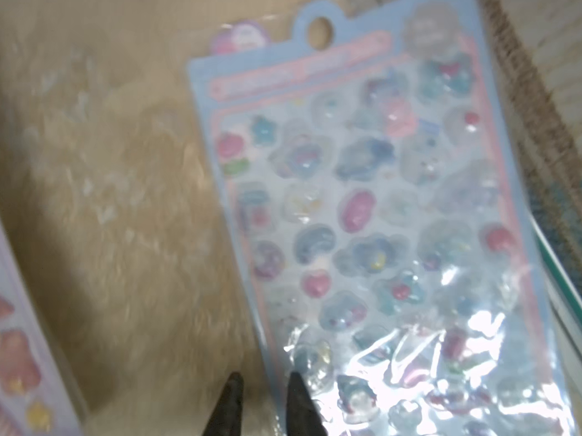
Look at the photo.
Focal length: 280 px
- Determine the left-right offset of the pale blue sheet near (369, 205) from the fingertips.
- right 34 millimeters
- How far should the fingers shift up or down, in the wrist frame, to be in line with the pale blue sheet?
- up 55 millimeters
- Report the distance the pale blue sheet lies ahead of the fingertips along the gripper's heading.
- 26 millimeters
